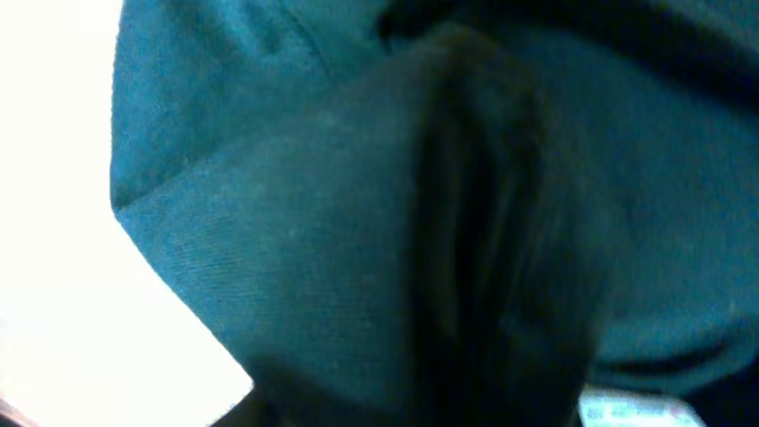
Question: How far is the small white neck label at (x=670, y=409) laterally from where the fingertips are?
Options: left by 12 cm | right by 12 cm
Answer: right by 12 cm

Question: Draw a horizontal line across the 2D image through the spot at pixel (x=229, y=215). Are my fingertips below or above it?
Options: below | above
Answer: below

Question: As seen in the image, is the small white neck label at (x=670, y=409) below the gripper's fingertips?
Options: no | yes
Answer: yes

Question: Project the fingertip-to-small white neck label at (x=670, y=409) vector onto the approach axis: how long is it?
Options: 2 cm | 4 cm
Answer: 4 cm

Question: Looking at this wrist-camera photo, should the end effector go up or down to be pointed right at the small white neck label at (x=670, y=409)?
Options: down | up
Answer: down

